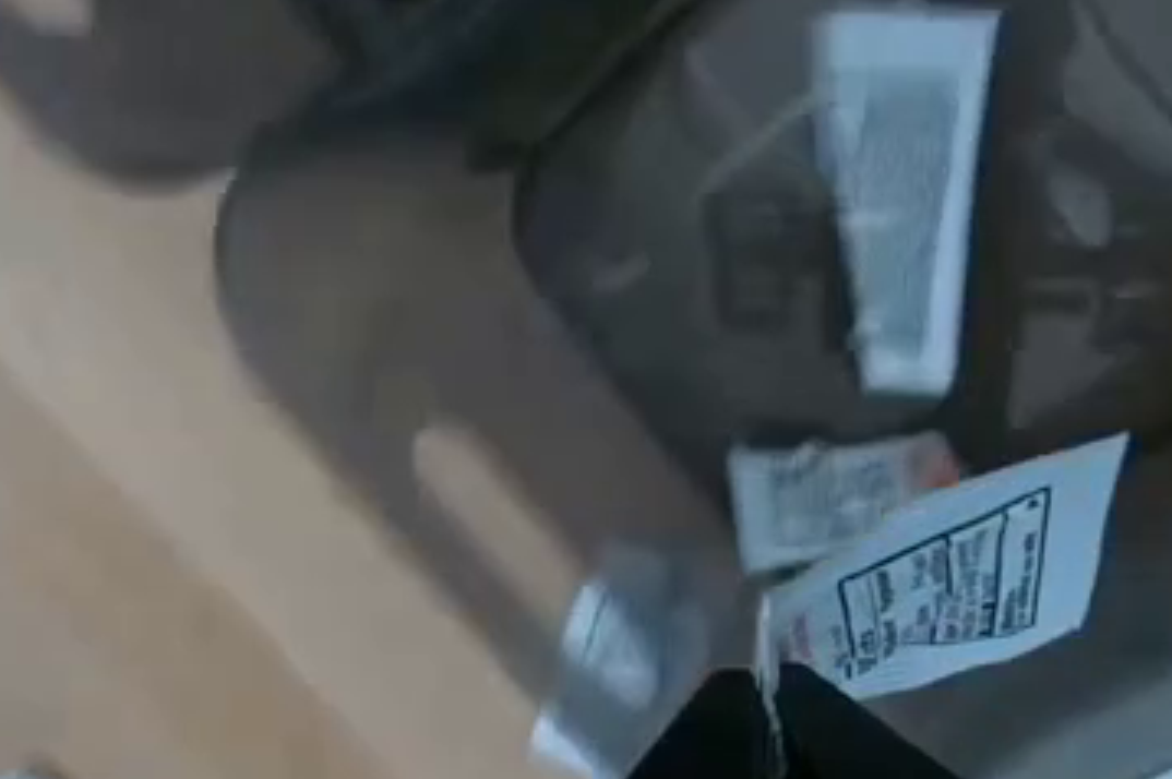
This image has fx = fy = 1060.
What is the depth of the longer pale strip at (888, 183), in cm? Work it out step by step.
Physical size ≈ 6.8 cm
Endpoints: (864, 394), (910, 7)
Size in pixels = sqrt((910 - 864)^2 + (394 - 7)^2) = 390 px
Distance = focal length * physical size / size in pixels = 1060 * 6.8 / 390 = 18.5 cm
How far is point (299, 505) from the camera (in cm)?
25.5
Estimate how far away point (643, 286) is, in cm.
21.2
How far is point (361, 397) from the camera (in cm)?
24.1
